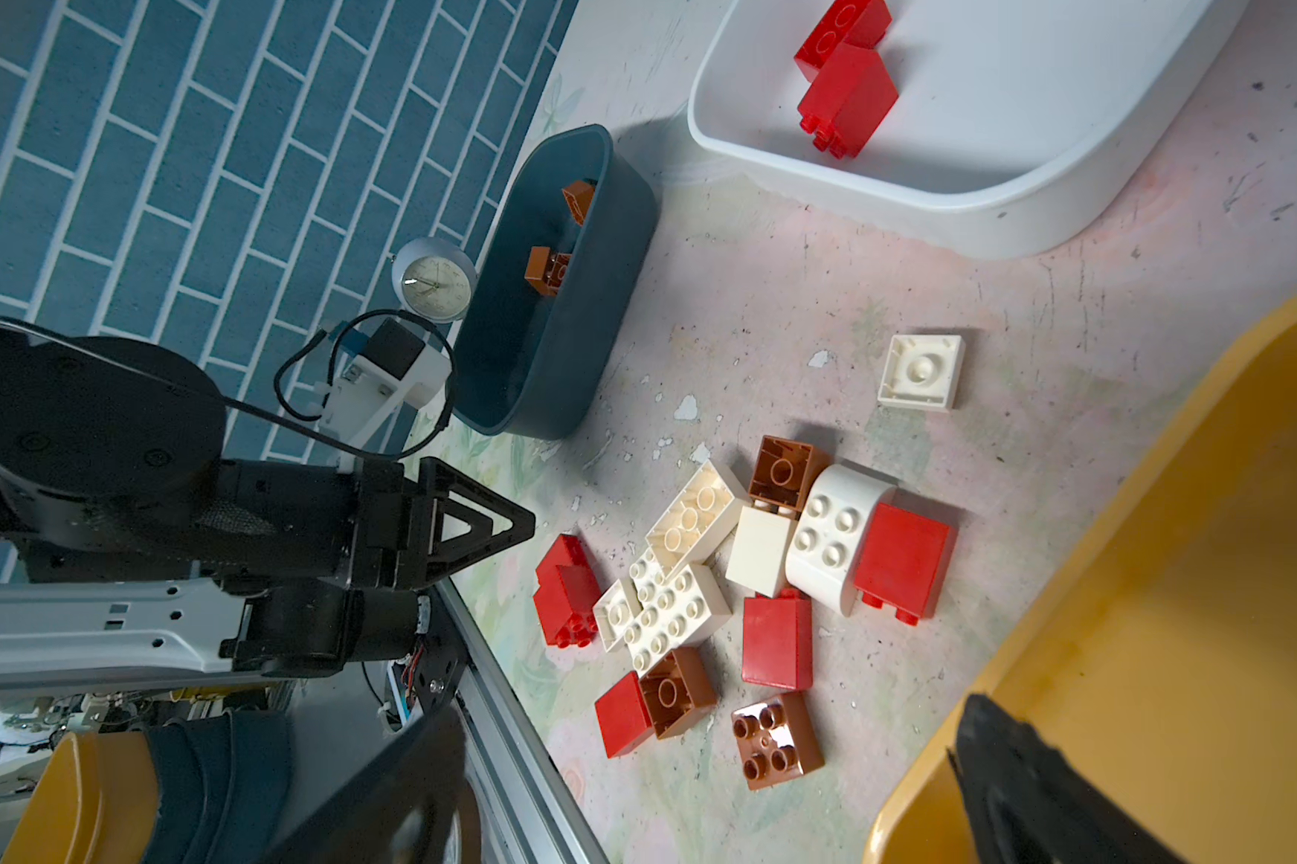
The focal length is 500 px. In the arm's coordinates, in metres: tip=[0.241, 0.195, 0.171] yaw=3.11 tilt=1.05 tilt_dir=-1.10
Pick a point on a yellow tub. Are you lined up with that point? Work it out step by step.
Yellow tub: pixel (1202, 657)
Spot straight below the gripper: (944, 686)
Offset right in the image ≈ 0.083 m
Offset up in the image ≈ 0.010 m
Image right, in the arm's axes = (cos(yaw), sin(yaw)) = (cos(3.11), sin(3.11)) = (-1.000, 0.032)
Image up, in the arm's axes = (-sin(yaw), cos(yaw)) = (-0.032, -1.000)
Move = offset right * image right + offset up * image up = 0.083 * (-1.000, 0.032) + 0.010 * (-0.032, -1.000) = (-0.083, -0.007) m
New position = tip + move = (0.241, 0.195) + (-0.083, -0.007) = (0.158, 0.188) m
Distance to move = sqrt((-0.083)^2 + (-0.007)^2) = 0.083 m
Lined up (within 0.02 m)? 0.083 >= 0.02, so no
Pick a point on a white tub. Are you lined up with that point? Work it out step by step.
White tub: pixel (1048, 69)
Spot straight below the gripper: (944, 686)
Offset right in the image ≈ 0.098 m
Offset up in the image ≈ 0.252 m
Image right, in the arm's axes = (cos(yaw), sin(yaw)) = (cos(3.11), sin(3.11)) = (-1.000, 0.032)
Image up, in the arm's axes = (-sin(yaw), cos(yaw)) = (-0.032, -1.000)
Move = offset right * image right + offset up * image up = 0.098 * (-1.000, 0.032) + 0.252 * (-0.032, -1.000) = (-0.106, -0.249) m
New position = tip + move = (0.241, 0.195) + (-0.106, -0.249) = (0.135, -0.054) m
Distance to move = sqrt((-0.106)^2 + (-0.249)^2) = 0.271 m
Lined up (within 0.02 m)? 0.271 >= 0.02, so no
